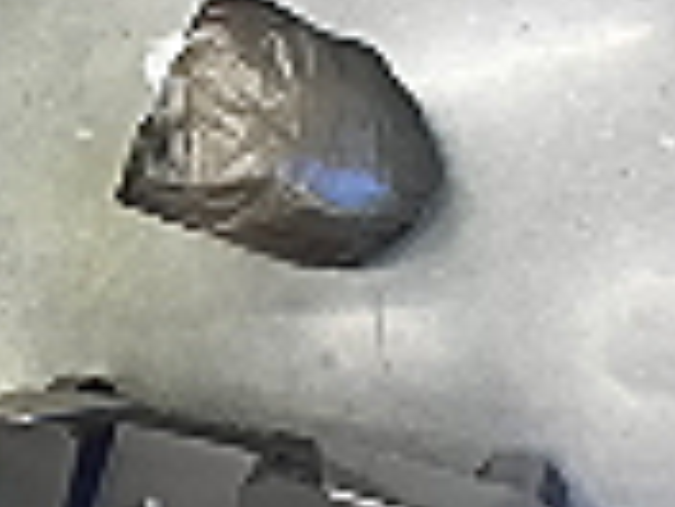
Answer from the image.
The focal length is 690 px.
Input: Which of the two, pixel (11, 265) or pixel (333, 149), is further from the camera?
Output: pixel (11, 265)
Input: Estimate the camera's range to pixel (632, 88). In inches, please. Leave out the unit.
Output: 30
Input: Compute the depth of pixel (540, 49) in camera coordinates. In inches, please. Leave out the unit.
Output: 32
Input: Check whether the distance from the camera to pixel (556, 126) exceeds 74 inches. (yes/no)
Output: No
Input: Which object lies further away from the lens, pixel (441, 142) or pixel (533, 495)?
Output: pixel (441, 142)
Input: How far is pixel (533, 495) from pixel (540, 49) in inches? Leave out the unit.
Output: 19
